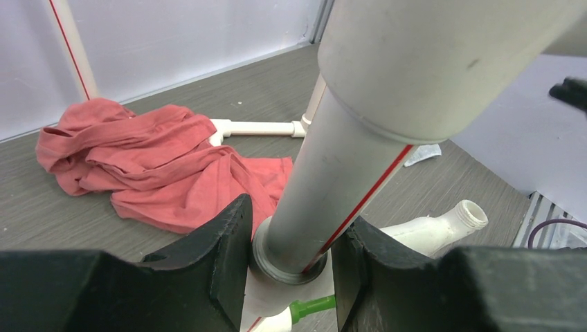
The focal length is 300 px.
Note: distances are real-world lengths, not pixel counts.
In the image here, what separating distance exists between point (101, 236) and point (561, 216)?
3.030ft

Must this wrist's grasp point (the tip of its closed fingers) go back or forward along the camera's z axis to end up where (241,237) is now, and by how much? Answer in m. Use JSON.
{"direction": "back", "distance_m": 0.028}

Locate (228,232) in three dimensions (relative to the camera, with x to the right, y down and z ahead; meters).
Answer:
(-0.021, 0.021, 0.098)

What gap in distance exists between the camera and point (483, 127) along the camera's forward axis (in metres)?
0.718

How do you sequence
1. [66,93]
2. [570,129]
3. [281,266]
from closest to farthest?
[281,266] → [66,93] → [570,129]

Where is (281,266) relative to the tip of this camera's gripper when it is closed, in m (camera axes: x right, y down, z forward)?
(-0.002, 0.022, -0.030)

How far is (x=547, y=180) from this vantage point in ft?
2.233

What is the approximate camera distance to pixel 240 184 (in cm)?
48.9

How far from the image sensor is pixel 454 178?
67.2 centimetres

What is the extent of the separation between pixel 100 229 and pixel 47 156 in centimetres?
11.8

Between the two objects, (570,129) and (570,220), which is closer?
(570,129)

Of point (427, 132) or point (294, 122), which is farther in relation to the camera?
point (294, 122)

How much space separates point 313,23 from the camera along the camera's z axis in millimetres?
873

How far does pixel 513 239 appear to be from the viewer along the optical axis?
23.72 inches

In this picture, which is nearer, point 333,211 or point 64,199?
point 333,211

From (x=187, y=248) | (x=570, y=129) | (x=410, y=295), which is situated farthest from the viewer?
(x=570, y=129)

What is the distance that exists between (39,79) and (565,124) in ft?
3.189

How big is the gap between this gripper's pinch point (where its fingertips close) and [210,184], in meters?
0.325

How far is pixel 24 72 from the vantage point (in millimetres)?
446

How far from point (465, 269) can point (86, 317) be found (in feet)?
0.157

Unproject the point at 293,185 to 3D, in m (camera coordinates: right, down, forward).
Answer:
(0.000, 0.005, 0.093)

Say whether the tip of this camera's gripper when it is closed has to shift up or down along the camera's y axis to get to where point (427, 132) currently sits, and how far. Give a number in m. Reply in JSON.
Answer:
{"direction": "up", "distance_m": 0.025}

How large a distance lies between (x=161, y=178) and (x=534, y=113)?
0.751m

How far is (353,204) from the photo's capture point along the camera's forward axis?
0.084 m

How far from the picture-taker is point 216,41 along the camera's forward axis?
656 mm

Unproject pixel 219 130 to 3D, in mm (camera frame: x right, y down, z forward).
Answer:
(-135, -69, 548)

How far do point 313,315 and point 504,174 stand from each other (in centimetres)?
61.7
